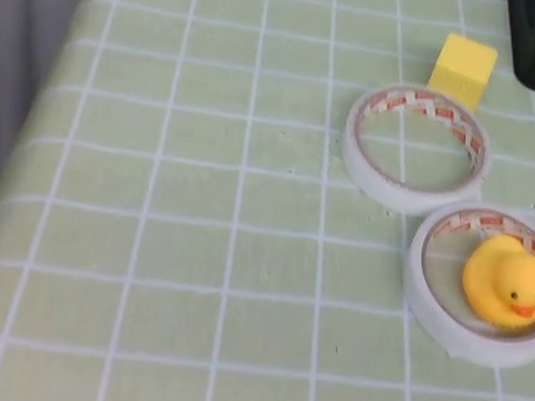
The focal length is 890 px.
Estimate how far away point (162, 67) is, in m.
0.567
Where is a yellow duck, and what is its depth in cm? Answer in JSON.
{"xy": [504, 279], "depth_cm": 47.2}
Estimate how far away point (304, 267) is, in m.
0.485
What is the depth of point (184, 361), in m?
0.432
